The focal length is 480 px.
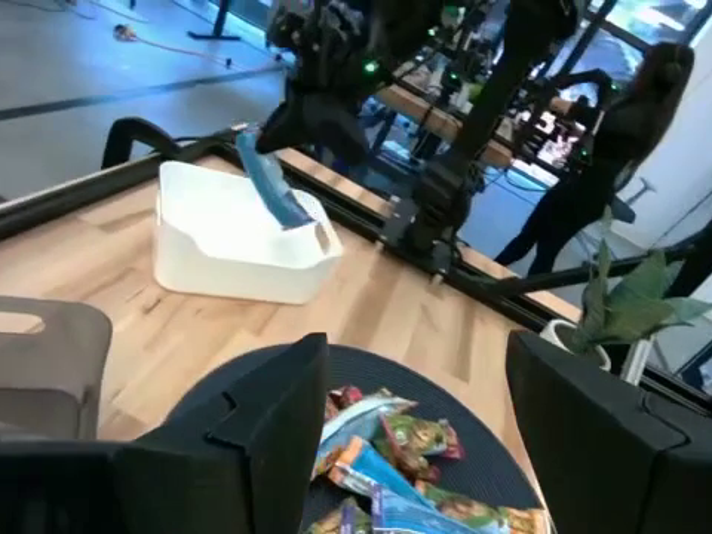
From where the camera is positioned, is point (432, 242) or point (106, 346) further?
point (432, 242)

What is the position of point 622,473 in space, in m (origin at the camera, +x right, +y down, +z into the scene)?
(0.036, 0.028, 0.063)

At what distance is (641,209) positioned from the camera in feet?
12.765

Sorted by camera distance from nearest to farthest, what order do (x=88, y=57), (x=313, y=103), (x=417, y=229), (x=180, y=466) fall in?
(x=180, y=466)
(x=313, y=103)
(x=417, y=229)
(x=88, y=57)

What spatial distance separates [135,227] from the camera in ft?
1.851

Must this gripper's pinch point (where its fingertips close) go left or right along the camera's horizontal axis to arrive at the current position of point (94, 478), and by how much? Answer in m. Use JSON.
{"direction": "left", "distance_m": 0.034}

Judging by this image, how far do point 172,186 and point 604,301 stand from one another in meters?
0.547

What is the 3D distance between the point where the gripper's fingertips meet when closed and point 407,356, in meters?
0.490

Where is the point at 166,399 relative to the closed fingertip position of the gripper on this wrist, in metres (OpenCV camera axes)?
(-0.171, 0.090, 0.294)

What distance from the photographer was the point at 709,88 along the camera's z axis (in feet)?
11.242

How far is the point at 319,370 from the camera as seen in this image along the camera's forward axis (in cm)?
9.3

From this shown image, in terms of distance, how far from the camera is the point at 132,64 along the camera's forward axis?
3.294m

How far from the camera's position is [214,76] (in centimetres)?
384.6

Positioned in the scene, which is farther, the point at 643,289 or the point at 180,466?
the point at 643,289

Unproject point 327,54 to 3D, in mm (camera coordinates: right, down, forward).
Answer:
(-24, -178, 404)

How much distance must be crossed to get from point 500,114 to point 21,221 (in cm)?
58.2

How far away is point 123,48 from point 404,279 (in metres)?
3.593

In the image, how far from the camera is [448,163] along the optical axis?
70.9cm

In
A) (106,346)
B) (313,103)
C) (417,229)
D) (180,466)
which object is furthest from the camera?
(417,229)

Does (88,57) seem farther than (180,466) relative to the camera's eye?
Yes

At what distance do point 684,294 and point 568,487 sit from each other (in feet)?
2.464

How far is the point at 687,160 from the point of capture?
3.624 meters

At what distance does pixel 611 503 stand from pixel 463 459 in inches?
18.07

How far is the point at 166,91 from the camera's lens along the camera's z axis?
3.195 meters

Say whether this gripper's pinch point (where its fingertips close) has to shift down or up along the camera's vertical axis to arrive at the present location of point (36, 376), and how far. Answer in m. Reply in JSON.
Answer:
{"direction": "down", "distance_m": 0.056}

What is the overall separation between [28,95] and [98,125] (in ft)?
1.078

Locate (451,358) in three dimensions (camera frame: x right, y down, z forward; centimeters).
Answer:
(12.6, 12.0, 62.6)
